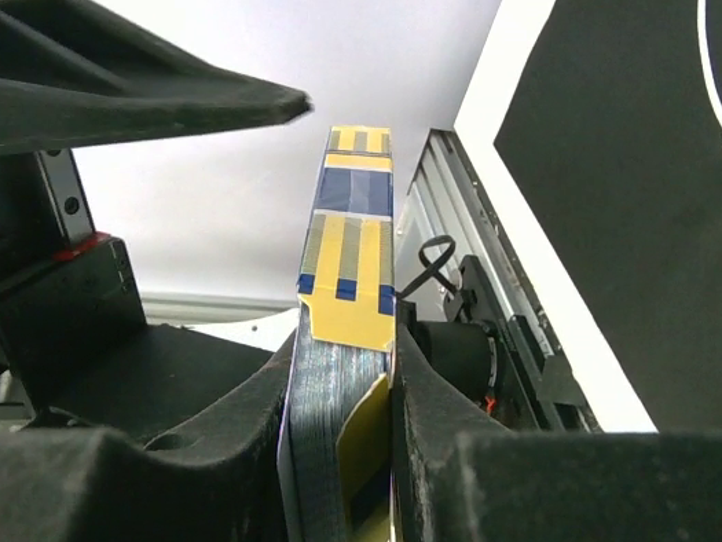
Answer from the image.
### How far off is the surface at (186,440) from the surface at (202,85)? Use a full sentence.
Taking depth into account, the surface at (202,85) and the surface at (186,440) are 3.4in apart.

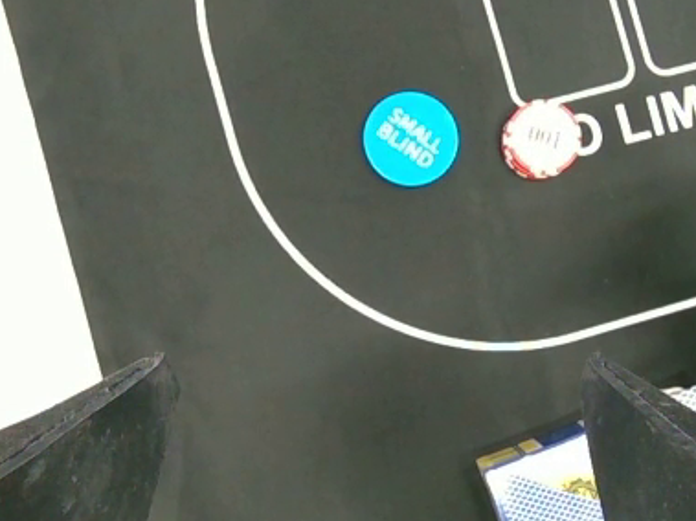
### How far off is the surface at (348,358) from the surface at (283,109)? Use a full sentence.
Taking depth into account, the surface at (283,109) and the surface at (348,358) are 5.4in apart.

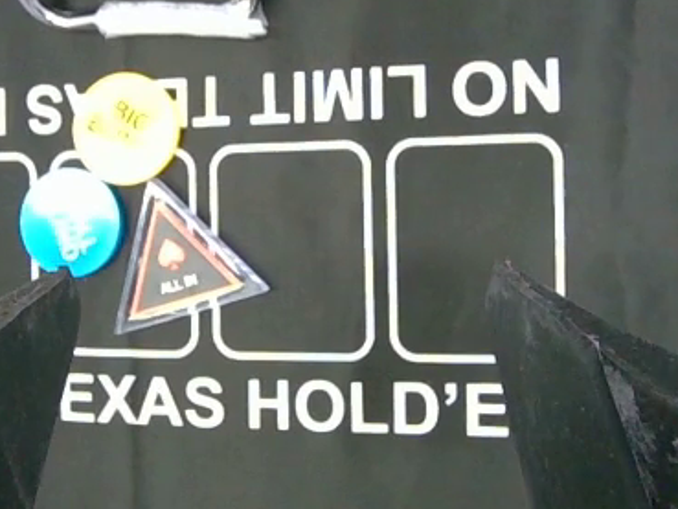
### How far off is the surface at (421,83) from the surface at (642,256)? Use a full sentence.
Taking depth into account, the surface at (642,256) and the surface at (421,83) are 4.5in apart.

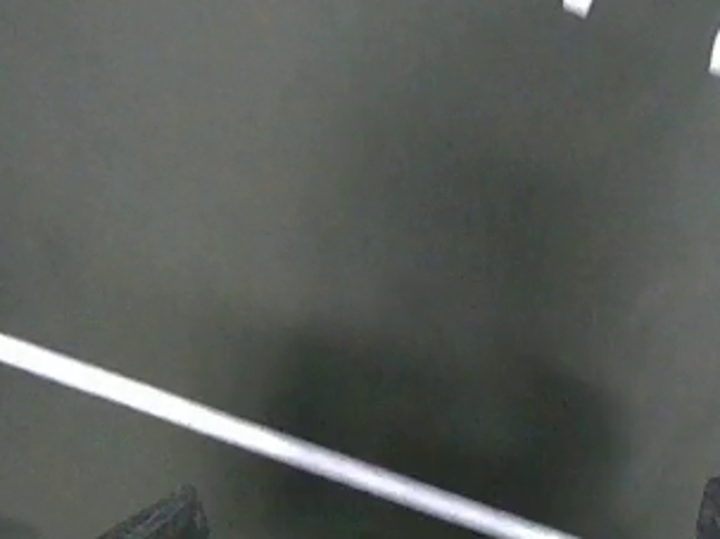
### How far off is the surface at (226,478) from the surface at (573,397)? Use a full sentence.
Taking depth into account, the surface at (573,397) and the surface at (226,478) are 2.7in apart.

